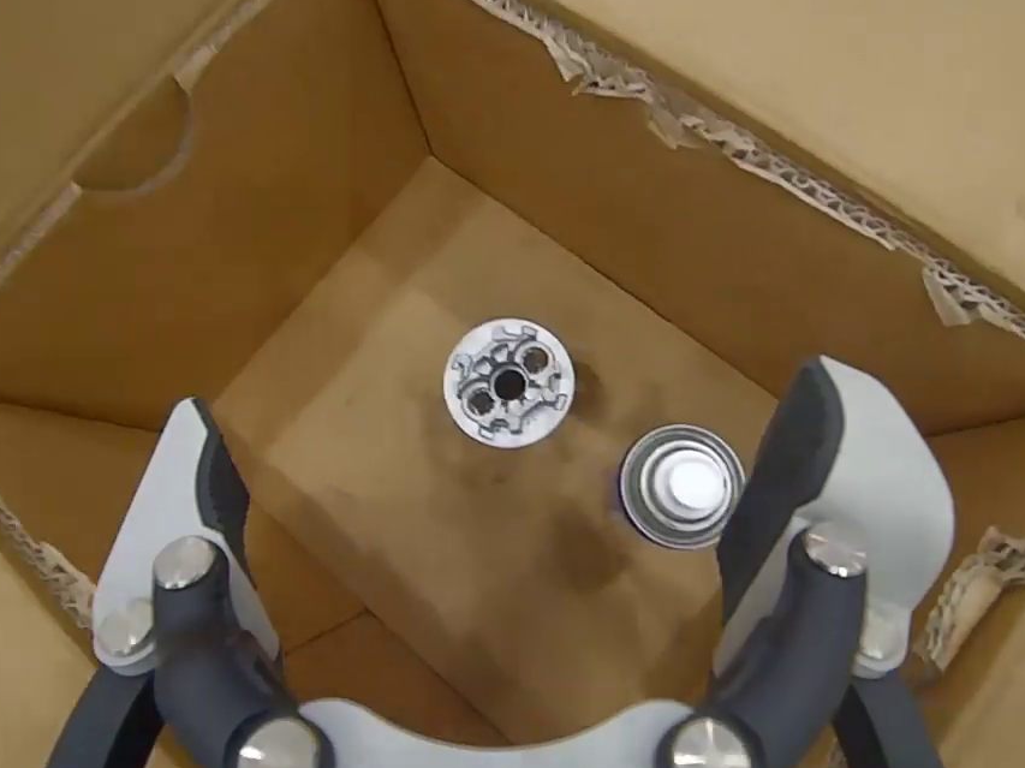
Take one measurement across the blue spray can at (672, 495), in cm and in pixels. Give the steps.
Actual span ≈ 4.3 cm
Endpoints: (649, 541), (706, 430)
Span in the image = sqrt((706 - 649)^2 + (541 - 430)^2) = 125 px
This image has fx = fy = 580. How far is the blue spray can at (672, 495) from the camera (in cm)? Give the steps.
Distance from the camera = focal length * actual span / span in the image = 580 * 4.3 / 125 = 20.0 cm
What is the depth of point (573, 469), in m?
0.30
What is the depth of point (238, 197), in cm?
25.0
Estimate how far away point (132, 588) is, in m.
0.08
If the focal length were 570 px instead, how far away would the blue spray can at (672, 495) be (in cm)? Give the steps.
Distance from the camera = focal length * actual span / span in the image = 570 * 4.3 / 125 = 19.6 cm
